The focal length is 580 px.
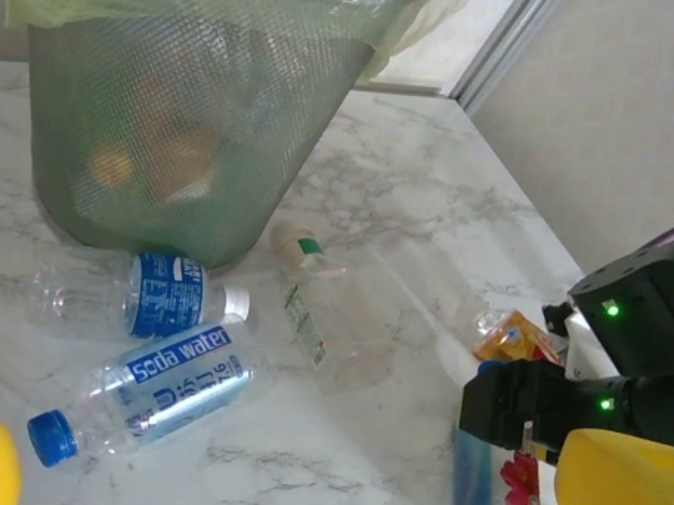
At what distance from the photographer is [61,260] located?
388mm

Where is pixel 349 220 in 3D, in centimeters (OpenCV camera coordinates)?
(1.3, -3.4, 63.8)

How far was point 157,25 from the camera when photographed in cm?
29.9

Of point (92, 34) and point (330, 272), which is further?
point (330, 272)

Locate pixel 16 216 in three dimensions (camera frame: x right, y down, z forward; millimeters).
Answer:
(-265, -30, 456)

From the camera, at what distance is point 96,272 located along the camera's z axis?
39.4 centimetres

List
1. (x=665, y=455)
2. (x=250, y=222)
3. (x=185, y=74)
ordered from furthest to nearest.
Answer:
(x=250, y=222) > (x=185, y=74) > (x=665, y=455)

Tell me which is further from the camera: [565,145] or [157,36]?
[565,145]

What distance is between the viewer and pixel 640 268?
1.133 ft

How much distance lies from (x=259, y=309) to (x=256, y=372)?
0.209ft

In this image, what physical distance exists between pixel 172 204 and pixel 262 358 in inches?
5.07

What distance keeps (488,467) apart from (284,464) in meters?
0.163

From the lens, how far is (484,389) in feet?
1.486

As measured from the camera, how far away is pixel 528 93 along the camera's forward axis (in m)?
0.909

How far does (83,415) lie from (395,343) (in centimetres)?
29.7

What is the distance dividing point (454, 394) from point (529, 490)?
0.116 m

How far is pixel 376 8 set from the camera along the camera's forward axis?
31.7 centimetres

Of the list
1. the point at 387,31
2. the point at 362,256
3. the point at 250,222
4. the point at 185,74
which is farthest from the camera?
the point at 362,256

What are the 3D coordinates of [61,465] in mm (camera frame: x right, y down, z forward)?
(-179, 139, 355)

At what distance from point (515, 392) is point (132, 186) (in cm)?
31.4

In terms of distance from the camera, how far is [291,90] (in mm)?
352

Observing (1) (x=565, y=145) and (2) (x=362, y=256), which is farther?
(1) (x=565, y=145)

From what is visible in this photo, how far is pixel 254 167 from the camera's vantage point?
0.408 m
